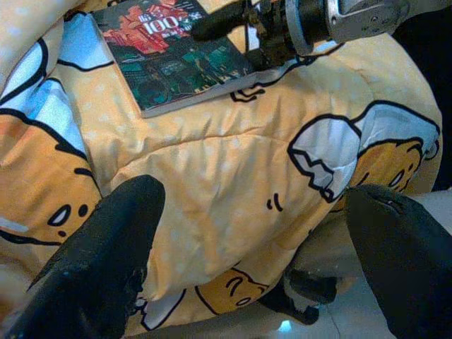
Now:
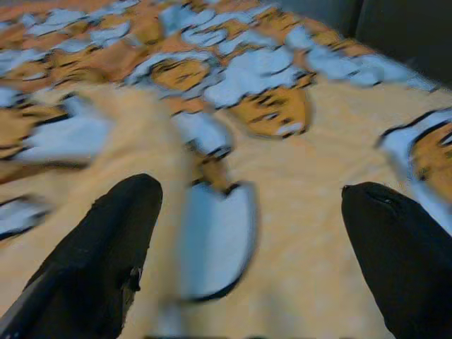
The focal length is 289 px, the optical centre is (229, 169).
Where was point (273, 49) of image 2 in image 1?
out of view
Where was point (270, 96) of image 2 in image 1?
out of view
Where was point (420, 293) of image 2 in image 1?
on the gripper
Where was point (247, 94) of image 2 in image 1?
out of view
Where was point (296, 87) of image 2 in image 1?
out of view
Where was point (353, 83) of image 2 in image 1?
out of view
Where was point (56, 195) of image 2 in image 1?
out of view
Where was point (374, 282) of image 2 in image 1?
on the gripper
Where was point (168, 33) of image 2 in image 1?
out of view
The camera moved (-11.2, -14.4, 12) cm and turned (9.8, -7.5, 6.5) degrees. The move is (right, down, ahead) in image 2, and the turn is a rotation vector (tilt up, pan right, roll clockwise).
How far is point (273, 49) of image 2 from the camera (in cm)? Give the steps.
Same point in image 1: out of view, so can't triangulate
Depth ≈ 55.7 cm
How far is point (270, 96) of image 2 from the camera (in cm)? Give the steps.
Same point in image 1: out of view, so can't triangulate
Depth ≈ 43.5 cm
